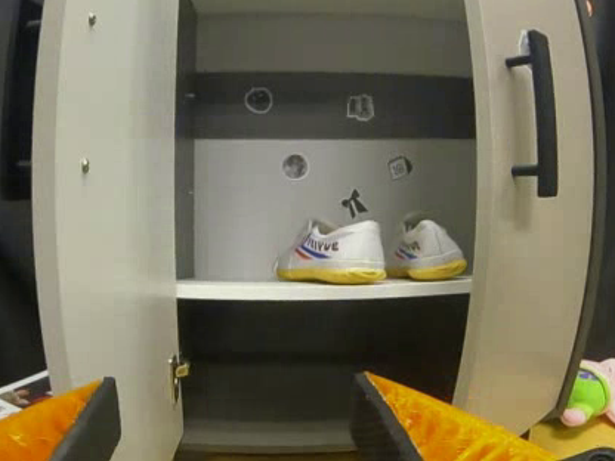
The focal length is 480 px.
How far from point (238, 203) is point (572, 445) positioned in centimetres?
75.4

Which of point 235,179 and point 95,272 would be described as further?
point 235,179

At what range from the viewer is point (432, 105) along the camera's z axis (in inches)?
30.84

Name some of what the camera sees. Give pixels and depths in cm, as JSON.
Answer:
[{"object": "shoe cabinet", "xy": [324, 129], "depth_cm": 78.3}, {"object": "small plush toy", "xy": [593, 395], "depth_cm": 60.1}]

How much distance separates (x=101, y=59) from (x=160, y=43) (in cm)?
17.7

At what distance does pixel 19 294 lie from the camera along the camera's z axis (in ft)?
3.25

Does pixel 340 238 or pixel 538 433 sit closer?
pixel 340 238

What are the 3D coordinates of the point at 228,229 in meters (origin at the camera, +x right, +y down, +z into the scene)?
(-0.136, 0.000, 0.811)

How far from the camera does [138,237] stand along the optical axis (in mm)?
407

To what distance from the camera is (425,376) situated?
726 mm

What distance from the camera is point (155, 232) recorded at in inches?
18.53

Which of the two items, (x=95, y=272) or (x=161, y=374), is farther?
(x=161, y=374)

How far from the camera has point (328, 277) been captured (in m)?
0.56

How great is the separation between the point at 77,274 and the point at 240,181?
53.5 centimetres

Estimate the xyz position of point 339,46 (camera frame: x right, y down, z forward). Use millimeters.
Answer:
(61, -356, 755)

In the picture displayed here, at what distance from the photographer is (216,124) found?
0.77 m

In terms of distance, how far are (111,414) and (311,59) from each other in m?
0.74

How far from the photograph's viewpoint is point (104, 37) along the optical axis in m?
0.29
